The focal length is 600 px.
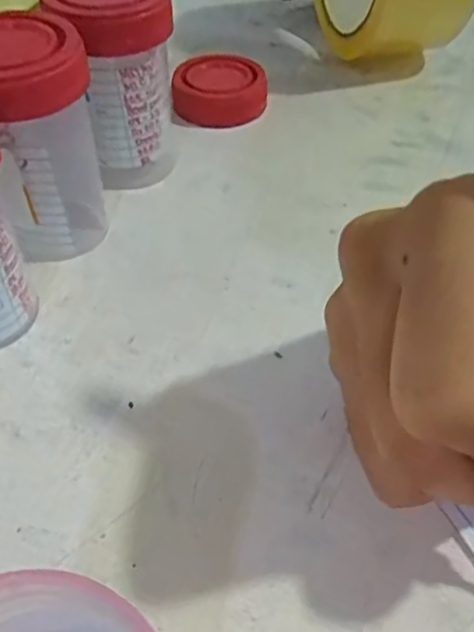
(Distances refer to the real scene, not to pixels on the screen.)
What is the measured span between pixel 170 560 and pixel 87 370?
0.067m

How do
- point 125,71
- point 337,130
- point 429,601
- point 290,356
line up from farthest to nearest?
point 337,130 > point 125,71 > point 290,356 > point 429,601

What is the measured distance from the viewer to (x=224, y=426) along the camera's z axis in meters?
0.172

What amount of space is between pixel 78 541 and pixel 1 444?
0.039 meters

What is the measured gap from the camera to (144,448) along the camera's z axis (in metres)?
0.167

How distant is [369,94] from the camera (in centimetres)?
30.1

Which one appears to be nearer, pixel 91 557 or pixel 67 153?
pixel 91 557

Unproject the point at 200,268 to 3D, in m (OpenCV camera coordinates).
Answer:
(-0.013, -0.017, 0.220)

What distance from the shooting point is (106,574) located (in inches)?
5.63

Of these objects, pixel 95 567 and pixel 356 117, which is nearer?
pixel 95 567

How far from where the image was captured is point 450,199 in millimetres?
113

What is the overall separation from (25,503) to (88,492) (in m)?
0.016

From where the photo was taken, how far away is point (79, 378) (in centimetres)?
18.4

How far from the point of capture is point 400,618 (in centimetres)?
13.5

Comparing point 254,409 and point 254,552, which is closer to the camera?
point 254,552

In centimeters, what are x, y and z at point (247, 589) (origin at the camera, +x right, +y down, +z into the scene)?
(0.3, 6.6, 14.0)

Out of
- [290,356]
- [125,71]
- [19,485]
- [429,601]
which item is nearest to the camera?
[429,601]

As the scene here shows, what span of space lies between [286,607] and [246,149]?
193mm

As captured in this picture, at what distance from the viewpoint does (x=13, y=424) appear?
0.173m

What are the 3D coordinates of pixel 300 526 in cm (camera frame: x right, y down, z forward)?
(1.6, 5.5, 15.1)

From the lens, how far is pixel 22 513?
0.505 feet

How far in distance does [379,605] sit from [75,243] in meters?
0.155
